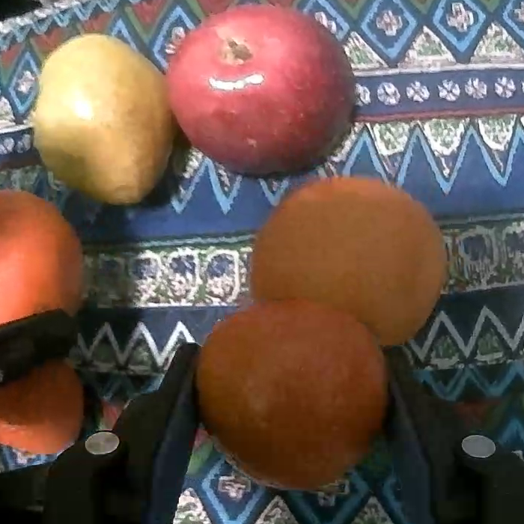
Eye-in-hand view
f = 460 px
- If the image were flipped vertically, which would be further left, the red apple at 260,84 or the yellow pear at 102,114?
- the yellow pear
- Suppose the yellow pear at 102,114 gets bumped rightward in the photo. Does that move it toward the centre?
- yes
